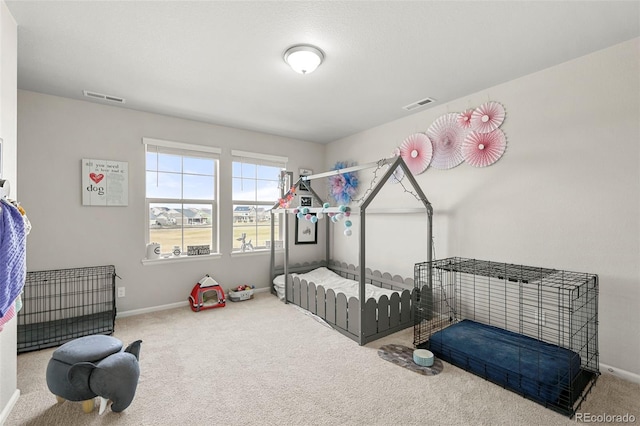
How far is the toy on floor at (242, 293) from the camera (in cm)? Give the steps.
Edges: (227, 295), (254, 291)
True size ≈ 35.7 cm
Size in the image = √((254 - 227)² + (295 - 291)²) = 27 px
Focal length ≈ 300 px
Distance from the camera = focal length × true size / size in the image = 300 × 35.7 / 27 = 396.7 cm
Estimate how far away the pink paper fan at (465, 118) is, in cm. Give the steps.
Edges: (469, 108), (464, 129)
True size ≈ 21.0 cm
Size in the image = √((469 - 464)² + (129 - 108)²) = 22 px
Distance from the camera = focal length × true size / size in the image = 300 × 21.0 / 22 = 286.4 cm
